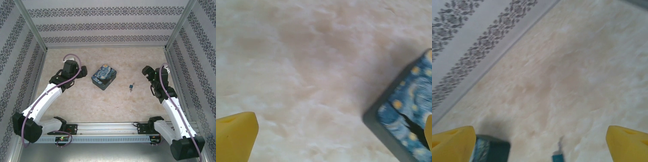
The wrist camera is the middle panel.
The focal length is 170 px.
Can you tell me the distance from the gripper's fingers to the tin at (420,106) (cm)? 21
